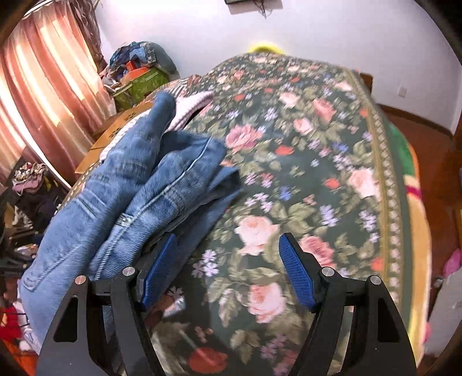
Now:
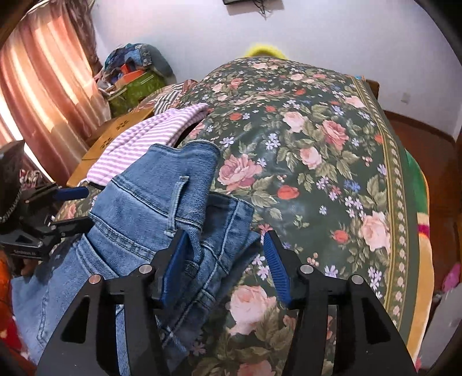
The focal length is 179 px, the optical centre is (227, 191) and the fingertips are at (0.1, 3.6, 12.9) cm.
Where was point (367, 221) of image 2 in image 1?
[355, 174]
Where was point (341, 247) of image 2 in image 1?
[333, 192]
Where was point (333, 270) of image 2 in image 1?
[328, 209]
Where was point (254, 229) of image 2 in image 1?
[255, 178]
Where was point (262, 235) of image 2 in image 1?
[264, 181]
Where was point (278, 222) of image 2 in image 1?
[278, 171]
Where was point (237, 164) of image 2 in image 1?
[241, 132]
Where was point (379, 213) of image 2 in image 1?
[367, 169]
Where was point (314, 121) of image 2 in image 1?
[305, 99]
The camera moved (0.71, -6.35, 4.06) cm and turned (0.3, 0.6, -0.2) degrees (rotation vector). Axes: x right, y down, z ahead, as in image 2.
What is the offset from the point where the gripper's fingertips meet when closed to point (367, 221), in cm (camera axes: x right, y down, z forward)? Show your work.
Same point in image 1: (355, 174)
Lens distortion: too large to triangulate
Depth by eye ≈ 17.8 cm
Right of the camera ≈ 18.2 cm
Down from the camera ≈ 3.9 cm
Offset = (right, down, depth) − fingertips = (18.2, 3.9, 17.8) − (0.1, 3.6, 12.9) = (18.1, 0.3, 4.9) cm
Is that point where the fingertips would close? no
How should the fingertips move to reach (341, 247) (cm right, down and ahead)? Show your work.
Same point in image 1: (333, 192)
Lens distortion: too large to triangulate
Depth by eye ≈ 17.0 cm
Right of the camera ≈ 13.3 cm
Down from the camera ≈ 6.5 cm
Offset = (right, down, depth) − fingertips = (13.3, 6.5, 17.0) − (0.1, 3.6, 12.9) = (13.2, 2.9, 4.1) cm
Is that point where the fingertips would close? no
